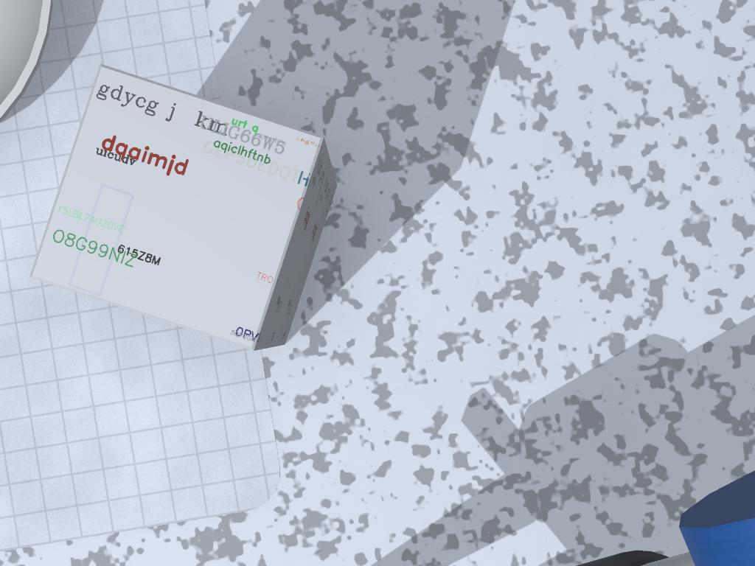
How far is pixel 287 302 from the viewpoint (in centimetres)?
62.9

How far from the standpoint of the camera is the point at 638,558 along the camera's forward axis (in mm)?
459

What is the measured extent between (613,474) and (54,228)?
0.911 feet

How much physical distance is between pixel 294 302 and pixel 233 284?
0.493 ft

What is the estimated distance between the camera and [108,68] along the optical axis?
528 mm

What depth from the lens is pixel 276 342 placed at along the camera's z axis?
64.2cm

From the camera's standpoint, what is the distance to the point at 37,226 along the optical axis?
712mm

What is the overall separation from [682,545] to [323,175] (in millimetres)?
229

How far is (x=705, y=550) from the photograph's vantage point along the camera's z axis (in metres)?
0.389

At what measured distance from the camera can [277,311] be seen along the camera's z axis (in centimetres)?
58.3

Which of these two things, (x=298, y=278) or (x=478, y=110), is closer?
(x=298, y=278)

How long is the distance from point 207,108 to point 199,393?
0.207 metres

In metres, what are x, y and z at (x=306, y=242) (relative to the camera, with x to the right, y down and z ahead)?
(-0.025, -0.014, 0.622)

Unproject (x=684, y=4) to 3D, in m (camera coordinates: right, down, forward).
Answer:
(0.122, -0.111, 0.715)

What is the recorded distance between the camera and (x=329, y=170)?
62.2 centimetres

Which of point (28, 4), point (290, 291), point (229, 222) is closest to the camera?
point (229, 222)
